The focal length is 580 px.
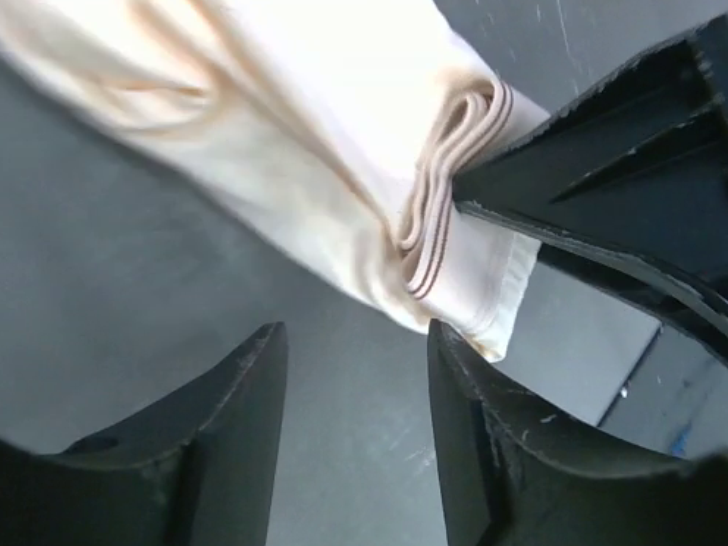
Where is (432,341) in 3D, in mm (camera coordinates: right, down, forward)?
(17, 17, 145)

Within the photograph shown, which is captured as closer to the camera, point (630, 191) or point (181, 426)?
point (181, 426)

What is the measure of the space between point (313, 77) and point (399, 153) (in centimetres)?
3.8

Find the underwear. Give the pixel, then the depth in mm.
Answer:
[286, 87], 139 mm

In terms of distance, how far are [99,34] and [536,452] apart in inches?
4.64

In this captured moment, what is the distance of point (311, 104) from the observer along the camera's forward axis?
0.145 meters

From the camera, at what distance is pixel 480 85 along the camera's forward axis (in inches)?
7.13

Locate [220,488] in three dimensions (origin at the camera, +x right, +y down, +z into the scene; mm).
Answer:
(-21, 32, 84)

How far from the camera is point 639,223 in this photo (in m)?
0.147

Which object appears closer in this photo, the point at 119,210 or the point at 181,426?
the point at 181,426

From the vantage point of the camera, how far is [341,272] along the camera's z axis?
6.84 inches

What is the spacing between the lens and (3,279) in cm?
13.0

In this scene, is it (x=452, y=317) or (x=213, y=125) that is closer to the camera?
(x=213, y=125)

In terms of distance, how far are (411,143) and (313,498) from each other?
0.117 meters

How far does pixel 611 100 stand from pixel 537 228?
0.041 m

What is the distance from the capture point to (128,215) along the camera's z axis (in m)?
0.146

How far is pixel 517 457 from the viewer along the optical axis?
0.068 meters

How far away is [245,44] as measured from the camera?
0.132 m
